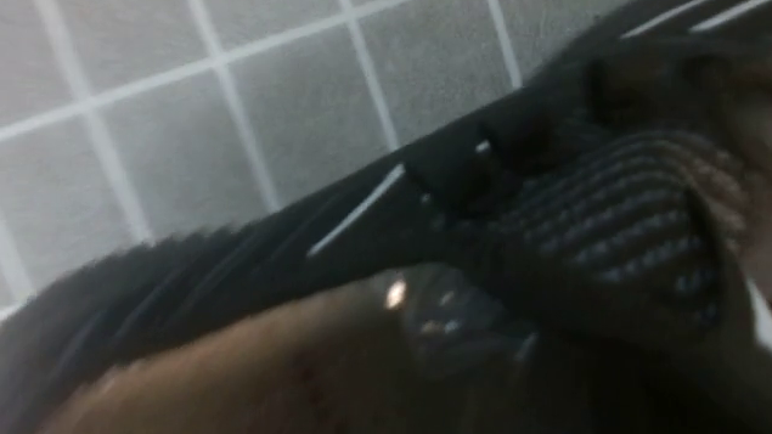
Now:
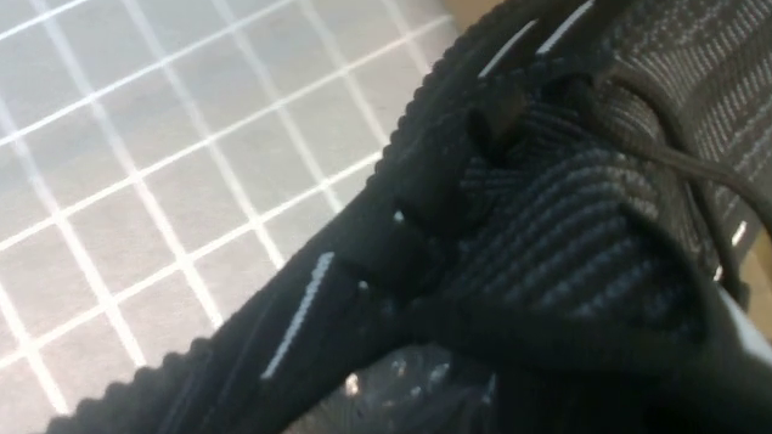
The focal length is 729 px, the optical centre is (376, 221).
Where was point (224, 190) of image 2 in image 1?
out of view
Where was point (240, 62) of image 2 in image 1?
out of view
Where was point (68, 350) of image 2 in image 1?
[148, 124]
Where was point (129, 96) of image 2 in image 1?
out of view
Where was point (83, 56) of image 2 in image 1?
out of view
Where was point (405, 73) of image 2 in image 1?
out of view
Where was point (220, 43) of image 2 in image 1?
out of view
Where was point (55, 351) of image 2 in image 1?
[127, 121]
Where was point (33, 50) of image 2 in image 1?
out of view
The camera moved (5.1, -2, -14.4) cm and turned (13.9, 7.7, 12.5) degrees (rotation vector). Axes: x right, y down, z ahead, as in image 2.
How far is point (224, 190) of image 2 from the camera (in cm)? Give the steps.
Same point in image 1: out of view, so can't triangulate
Depth ≈ 36.4 cm
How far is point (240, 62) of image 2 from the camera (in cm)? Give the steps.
Same point in image 1: out of view, so can't triangulate
Depth ≈ 37.6 cm
